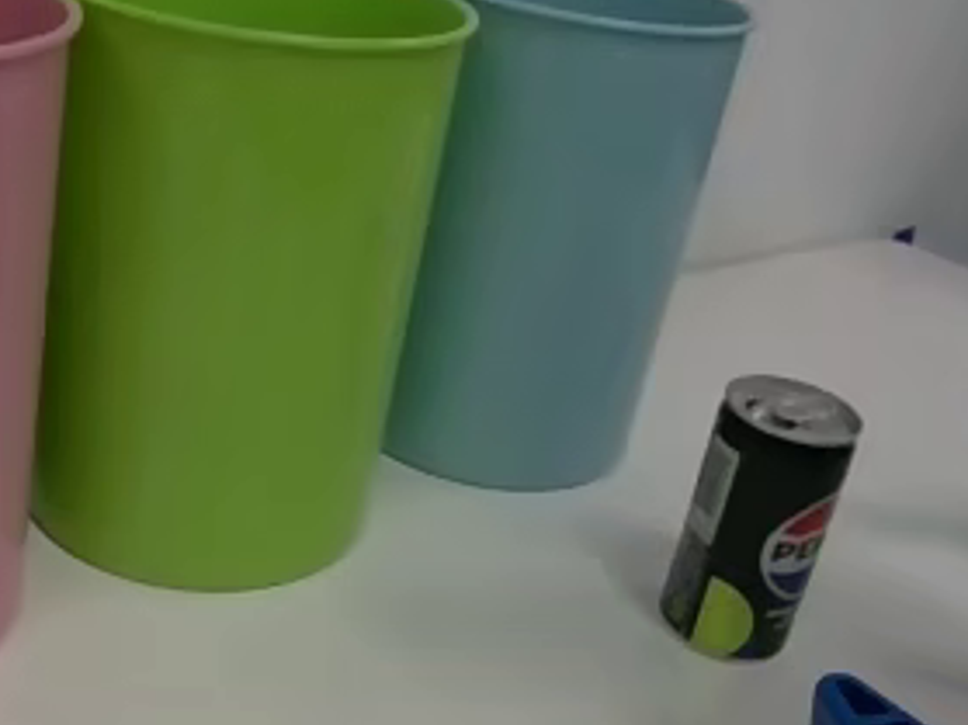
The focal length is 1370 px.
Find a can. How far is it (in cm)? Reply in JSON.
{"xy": [771, 480], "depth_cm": 49.0}
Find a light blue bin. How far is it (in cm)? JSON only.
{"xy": [584, 133], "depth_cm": 55.4}
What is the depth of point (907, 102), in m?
1.00
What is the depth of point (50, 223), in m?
0.45
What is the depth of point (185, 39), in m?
0.43
